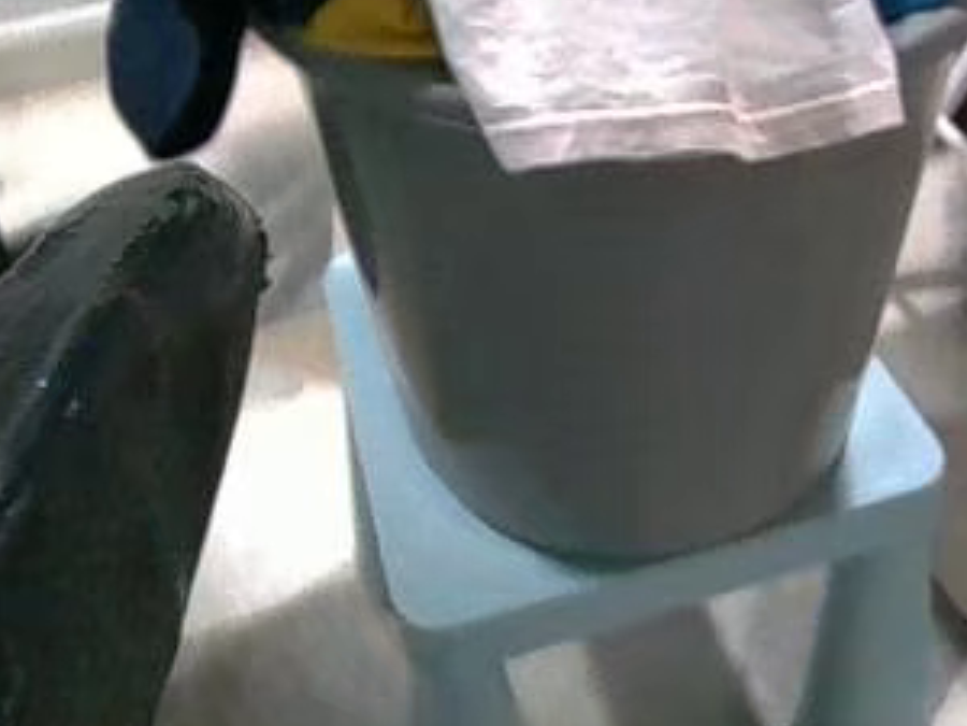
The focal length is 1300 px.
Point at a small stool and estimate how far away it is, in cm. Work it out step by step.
Location: (472, 595)
Edges: (378, 596), (931, 525)
Span in pixels = sqrt((931 - 378)^2 + (596 - 525)^2) = 558 px
True span ≈ 28.3 cm
Distance from the camera = focal length * true span / span in pixels = 1300 * 28.3 / 558 = 65.9 cm
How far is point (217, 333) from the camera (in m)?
0.093
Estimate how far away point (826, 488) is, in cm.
65.0
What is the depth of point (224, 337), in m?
0.095
